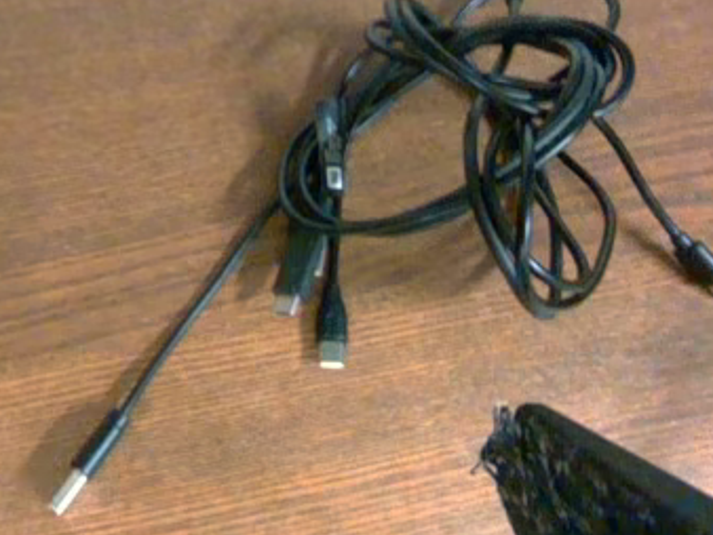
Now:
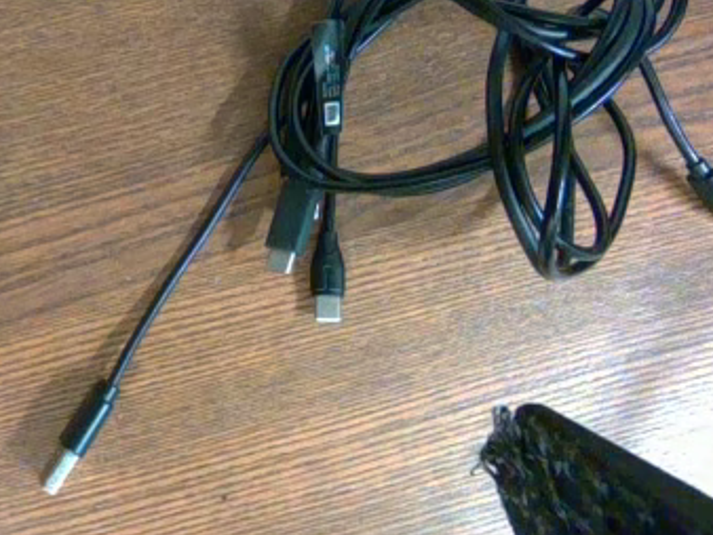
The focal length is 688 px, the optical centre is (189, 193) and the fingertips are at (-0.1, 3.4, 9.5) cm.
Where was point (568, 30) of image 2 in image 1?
[533, 93]
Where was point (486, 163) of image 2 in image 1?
[465, 199]
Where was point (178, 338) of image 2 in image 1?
[189, 378]
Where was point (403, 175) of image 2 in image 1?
[395, 217]
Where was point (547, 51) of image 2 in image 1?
[515, 109]
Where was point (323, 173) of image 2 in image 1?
[326, 222]
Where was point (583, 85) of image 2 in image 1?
[545, 133]
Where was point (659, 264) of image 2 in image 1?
[655, 333]
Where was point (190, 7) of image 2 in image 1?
[213, 93]
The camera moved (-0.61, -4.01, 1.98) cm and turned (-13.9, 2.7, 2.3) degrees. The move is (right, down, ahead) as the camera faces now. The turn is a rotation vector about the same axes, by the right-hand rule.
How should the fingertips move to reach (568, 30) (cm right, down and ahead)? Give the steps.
Same point in image 1: (533, 93)
Lens distortion: small
Corrected for the turn = (533, 93) rotated by (13.9, -2.7, -2.3) degrees = (508, -97)
Parallax in y = -97 − 30 = -127 px
Pixels from centre = -97 − 193 = -290 px
Depth = (focal length × move down − pixels from centre × move ahead) / parallax = (688 × (-4.01) − (-290) × 1.98) / (-127) = (-2758.88 − (-574.2)) / (-127) = -2184.68 / (-127) = 17.2 cm
Right of the camera = (x − centre x) × depth / focal length = (568 − 189) × 17.2 / 688 = 9.5 cm
Down from the camera = (y − centre y) × depth / focal length = (30 − 193) × 17.2 / 688 = -4.1 cm
Offset = (right, down, depth) − fingertips = (9.5, -4.1, 17.2) − (-0.1, 3.4, 9.5) = (9.6, -7.5, 7.7) cm
Between the fingers? no
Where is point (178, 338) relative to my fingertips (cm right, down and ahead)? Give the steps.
Same point in image 1: (189, 378)
Lens distortion: small
Corrected for the turn = (189, 378) rotated by (13.9, -2.7, -2.3) degrees = (161, 207)
Parallax in y = 207 − 338 = -131 px
Pixels from centre = 207 − 193 = 14 px
Depth = (focal length × move down − pixels from centre × move ahead) / parallax = (688 × (-4.01) − 14 × 1.98) / (-131) = (-2758.88 − 27.72) / (-131) = -2786.6 / (-131) = 21.3 cm
Right of the camera = (x − centre x) × depth / focal length = (178 − 189) × 21.3 / 688 = -0.3 cm
Down from the camera = (y − centre y) × depth / focal length = (338 − 193) × 21.3 / 688 = 4.5 cm
Offset = (right, down, depth) − fingertips = (-0.3, 4.5, 21.3) − (-0.1, 3.4, 9.5) = (-0.2, 1.1, 11.8) cm
Between the fingers? no
